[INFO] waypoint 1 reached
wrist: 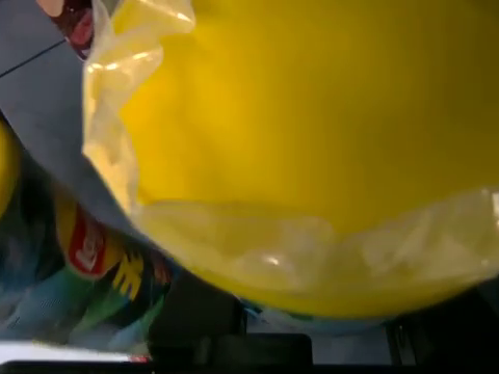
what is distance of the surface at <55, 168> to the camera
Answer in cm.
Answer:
37.0 centimeters
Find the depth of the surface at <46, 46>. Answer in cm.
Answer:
49.1 centimeters
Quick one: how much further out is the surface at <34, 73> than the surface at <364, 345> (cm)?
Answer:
22.3 centimeters
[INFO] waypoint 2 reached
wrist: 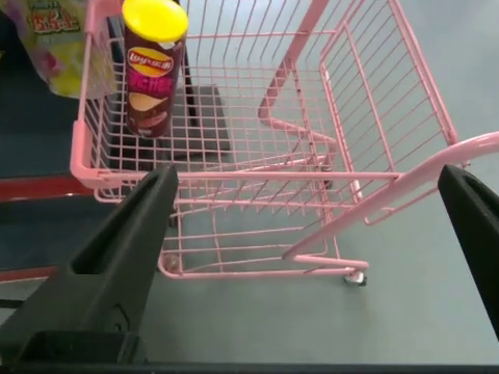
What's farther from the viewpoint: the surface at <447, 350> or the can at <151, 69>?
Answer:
The surface at <447, 350>
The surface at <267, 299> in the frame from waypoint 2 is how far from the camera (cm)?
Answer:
106.8 centimeters
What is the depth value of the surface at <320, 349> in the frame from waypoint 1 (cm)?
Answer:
24.2 centimeters
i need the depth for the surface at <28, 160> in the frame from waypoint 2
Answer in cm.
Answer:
63.7 centimeters
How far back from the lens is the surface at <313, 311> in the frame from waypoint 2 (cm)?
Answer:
106.4 centimeters
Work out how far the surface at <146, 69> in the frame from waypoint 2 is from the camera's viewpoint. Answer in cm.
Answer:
43.4 centimeters
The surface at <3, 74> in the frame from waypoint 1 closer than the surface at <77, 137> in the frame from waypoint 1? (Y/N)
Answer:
N
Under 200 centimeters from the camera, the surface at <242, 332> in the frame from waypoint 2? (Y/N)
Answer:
Y
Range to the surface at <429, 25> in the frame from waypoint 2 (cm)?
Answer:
166.6 centimeters
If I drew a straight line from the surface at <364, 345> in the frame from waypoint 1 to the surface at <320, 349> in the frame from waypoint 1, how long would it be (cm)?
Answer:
3.1 centimeters
